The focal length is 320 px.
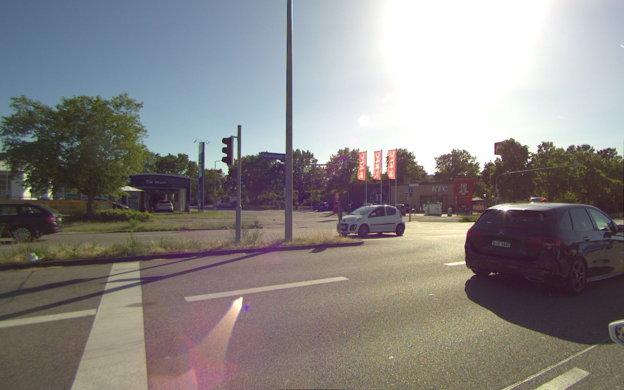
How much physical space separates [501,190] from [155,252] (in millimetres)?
49341

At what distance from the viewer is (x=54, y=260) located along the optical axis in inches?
268

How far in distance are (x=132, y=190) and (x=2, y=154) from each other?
16.2 m

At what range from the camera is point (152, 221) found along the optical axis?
20554 mm

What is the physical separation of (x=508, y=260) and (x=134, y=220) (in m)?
19.8

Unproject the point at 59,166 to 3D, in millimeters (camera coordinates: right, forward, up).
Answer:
(-16952, 21275, 1945)

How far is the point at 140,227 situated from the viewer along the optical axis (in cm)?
1857

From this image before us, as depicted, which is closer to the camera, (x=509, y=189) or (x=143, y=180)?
(x=143, y=180)

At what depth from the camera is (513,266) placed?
4990 millimetres

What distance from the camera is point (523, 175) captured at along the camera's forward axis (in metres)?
46.6

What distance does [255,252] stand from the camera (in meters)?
8.54

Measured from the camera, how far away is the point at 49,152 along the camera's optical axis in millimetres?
20300

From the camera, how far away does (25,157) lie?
20.7 m

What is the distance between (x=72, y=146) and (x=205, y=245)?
17.2 m

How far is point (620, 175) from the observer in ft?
222

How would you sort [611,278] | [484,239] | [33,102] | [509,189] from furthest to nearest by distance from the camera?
1. [509,189]
2. [33,102]
3. [611,278]
4. [484,239]

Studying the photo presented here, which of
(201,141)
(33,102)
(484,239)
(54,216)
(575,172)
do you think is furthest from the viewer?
(575,172)

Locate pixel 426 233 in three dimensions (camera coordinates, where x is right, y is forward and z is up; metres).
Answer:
(5.25, 15.00, -1.61)

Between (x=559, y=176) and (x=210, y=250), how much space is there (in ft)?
241

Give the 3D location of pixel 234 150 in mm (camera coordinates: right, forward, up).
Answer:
(-2374, 9466, 1324)

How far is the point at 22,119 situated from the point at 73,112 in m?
3.03

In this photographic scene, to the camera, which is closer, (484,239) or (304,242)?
(484,239)

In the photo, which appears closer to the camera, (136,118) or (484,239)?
(484,239)
